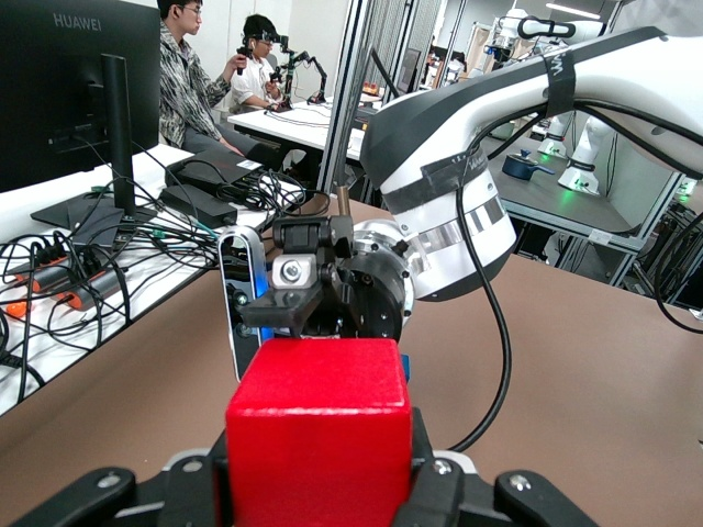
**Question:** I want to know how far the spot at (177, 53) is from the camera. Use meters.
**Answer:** 2.281 meters

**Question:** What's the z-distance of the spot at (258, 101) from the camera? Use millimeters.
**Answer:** 2629 millimeters

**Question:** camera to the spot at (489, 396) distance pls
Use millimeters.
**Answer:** 711 millimeters

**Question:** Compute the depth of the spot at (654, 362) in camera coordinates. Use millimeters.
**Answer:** 933 millimeters

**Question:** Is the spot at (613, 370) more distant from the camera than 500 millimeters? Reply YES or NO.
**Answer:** YES

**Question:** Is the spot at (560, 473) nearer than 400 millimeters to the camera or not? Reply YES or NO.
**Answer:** NO

